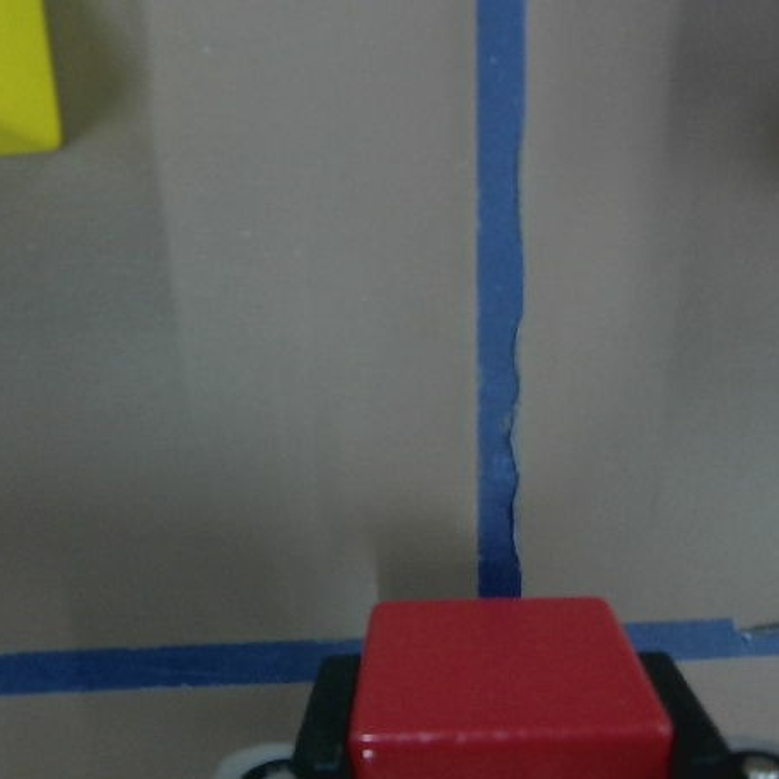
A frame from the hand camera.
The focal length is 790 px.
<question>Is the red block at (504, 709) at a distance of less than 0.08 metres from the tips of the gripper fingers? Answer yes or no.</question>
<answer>yes</answer>
